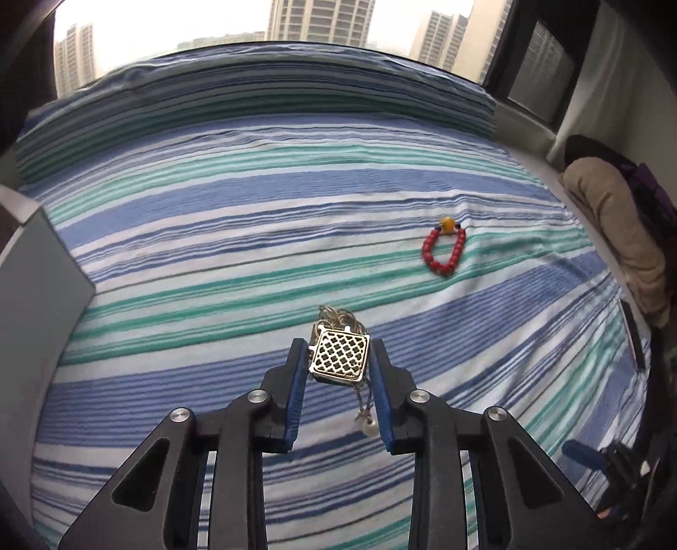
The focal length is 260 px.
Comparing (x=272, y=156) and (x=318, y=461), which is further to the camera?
(x=272, y=156)

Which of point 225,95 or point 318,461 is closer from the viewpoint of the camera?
point 318,461

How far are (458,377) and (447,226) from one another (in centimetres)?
16.0

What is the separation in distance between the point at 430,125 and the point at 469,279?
0.427 metres

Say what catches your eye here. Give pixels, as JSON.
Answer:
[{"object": "cardboard box", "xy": [38, 288]}, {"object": "beige rolled cloth", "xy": [614, 220]}]

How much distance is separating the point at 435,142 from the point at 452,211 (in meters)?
0.220

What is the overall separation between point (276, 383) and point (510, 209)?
415 millimetres

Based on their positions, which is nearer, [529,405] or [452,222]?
[529,405]

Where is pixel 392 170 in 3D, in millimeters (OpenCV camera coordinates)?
(75, -145, 321)

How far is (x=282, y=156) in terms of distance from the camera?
0.298m

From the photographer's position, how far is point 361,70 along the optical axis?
37.8 centimetres

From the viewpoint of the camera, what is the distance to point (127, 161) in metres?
0.261

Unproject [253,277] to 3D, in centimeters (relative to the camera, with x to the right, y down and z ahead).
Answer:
(-6.3, -0.2, 19.3)

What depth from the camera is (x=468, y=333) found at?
19.4cm

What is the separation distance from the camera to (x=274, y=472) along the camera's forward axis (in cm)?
11.8

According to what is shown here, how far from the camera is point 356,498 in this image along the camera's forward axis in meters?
0.115

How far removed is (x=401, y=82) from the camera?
16.19 inches

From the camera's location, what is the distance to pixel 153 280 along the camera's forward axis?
0.173 meters
